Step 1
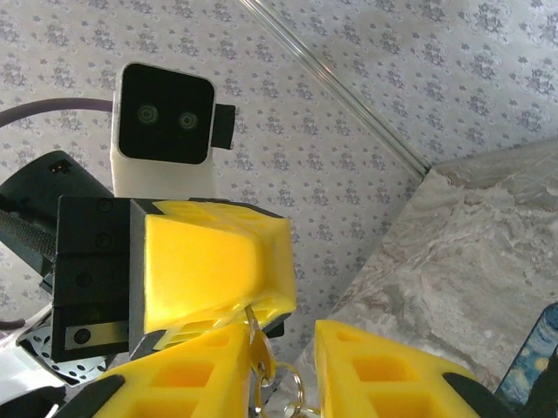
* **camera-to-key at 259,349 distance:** 8.8 centimeters
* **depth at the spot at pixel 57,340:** 13.4 centimeters
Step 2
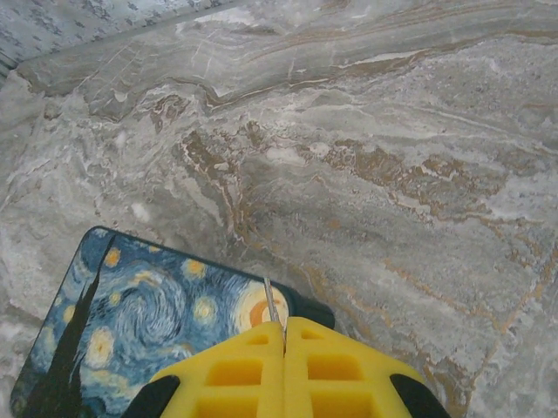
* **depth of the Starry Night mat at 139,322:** 19.4 centimeters
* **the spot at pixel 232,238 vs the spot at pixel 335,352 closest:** The spot at pixel 335,352
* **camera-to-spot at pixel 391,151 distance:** 24.9 centimeters
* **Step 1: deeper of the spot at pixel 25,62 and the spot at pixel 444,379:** The spot at pixel 25,62
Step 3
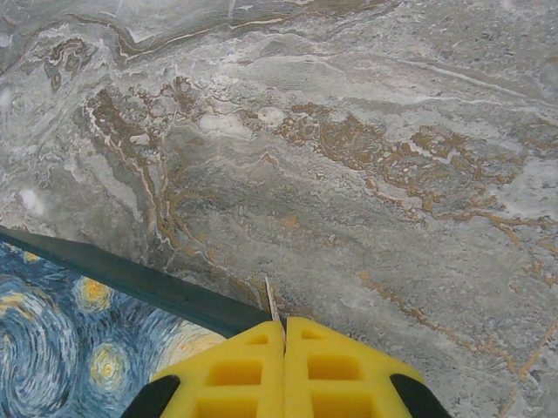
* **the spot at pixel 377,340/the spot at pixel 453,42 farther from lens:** The spot at pixel 453,42
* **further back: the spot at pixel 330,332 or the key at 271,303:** The key at 271,303
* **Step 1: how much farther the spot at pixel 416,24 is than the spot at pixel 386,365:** 51.1 centimeters
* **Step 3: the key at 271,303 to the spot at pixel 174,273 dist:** 6.4 centimeters
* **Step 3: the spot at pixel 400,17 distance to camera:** 19.2 centimeters
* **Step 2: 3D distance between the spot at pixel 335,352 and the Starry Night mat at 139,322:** 15.7 centimeters
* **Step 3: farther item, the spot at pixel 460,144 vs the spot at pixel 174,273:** The spot at pixel 174,273
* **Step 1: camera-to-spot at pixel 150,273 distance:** 9.7 centimeters
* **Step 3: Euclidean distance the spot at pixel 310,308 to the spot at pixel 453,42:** 15.8 centimeters
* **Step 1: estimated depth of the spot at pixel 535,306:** 39.5 centimeters
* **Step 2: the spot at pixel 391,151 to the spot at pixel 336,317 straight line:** 12.5 centimeters
